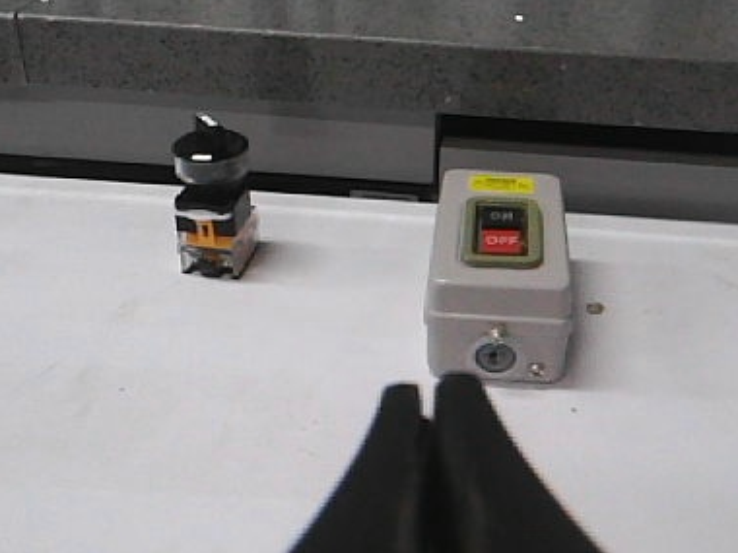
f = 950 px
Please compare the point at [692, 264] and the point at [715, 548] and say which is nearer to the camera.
point at [715, 548]
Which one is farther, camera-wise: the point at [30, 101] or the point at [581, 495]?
point at [30, 101]
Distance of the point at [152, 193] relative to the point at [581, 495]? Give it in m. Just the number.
0.306
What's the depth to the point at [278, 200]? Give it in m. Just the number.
0.519
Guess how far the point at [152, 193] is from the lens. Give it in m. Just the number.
0.534
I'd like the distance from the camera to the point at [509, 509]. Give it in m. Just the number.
0.084
